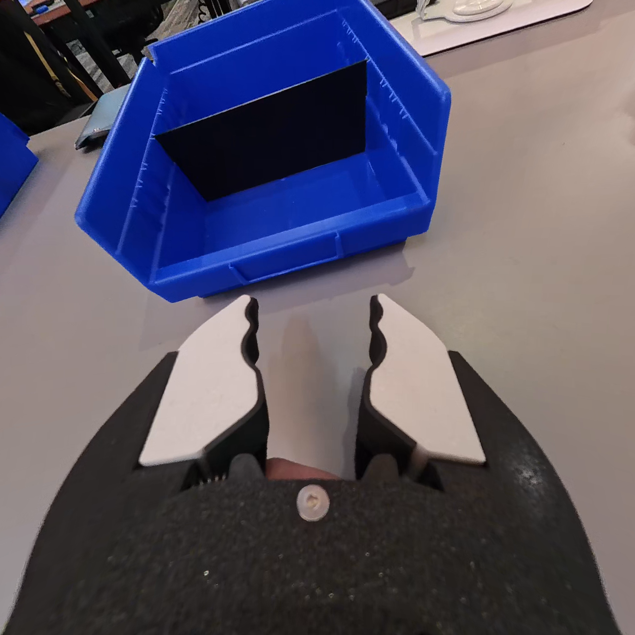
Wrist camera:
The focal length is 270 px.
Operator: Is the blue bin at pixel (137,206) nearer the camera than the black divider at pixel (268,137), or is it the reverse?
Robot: blue bin
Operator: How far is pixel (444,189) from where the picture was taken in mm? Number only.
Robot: 238
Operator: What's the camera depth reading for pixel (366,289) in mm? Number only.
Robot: 208
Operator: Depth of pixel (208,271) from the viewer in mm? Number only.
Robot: 186
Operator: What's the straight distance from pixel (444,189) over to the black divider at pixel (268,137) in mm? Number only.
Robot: 171
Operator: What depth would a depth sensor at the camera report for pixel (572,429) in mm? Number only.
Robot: 140
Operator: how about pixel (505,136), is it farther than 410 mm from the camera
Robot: No.
